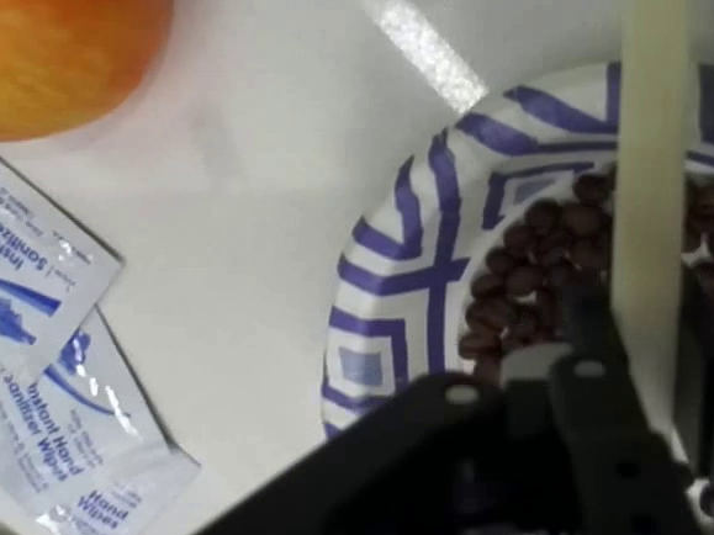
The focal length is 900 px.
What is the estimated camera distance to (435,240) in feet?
0.679

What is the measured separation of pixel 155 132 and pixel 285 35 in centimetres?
4.6

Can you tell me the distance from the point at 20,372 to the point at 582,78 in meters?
0.193

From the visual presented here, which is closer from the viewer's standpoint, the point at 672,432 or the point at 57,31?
the point at 672,432

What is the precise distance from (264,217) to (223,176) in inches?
0.60

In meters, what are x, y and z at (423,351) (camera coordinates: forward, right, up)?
(0.228, 0.017, -0.021)

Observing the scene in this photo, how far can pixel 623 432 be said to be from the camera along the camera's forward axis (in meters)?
0.103

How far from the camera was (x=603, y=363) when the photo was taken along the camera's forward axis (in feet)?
0.411

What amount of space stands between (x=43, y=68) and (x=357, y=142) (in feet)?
0.246

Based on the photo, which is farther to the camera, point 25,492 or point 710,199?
point 25,492

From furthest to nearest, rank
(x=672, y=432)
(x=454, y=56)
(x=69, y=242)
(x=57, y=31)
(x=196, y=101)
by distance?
(x=69, y=242) → (x=196, y=101) → (x=454, y=56) → (x=57, y=31) → (x=672, y=432)

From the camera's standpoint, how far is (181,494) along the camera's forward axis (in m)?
0.283

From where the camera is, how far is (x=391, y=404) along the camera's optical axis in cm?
11.9

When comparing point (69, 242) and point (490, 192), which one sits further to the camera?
point (69, 242)

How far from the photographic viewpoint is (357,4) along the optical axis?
0.223m

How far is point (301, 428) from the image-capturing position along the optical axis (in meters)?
0.265

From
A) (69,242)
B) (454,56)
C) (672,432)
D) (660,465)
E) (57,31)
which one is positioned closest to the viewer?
(660,465)

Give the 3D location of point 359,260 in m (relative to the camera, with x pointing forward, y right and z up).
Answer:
(0.205, 0.001, 0.002)

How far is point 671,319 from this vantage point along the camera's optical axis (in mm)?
146

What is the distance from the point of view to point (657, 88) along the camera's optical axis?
147 mm

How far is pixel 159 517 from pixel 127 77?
0.139m

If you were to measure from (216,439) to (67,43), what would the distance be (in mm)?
126

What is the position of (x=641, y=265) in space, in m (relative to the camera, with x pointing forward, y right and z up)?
(0.147, 0.048, 0.000)
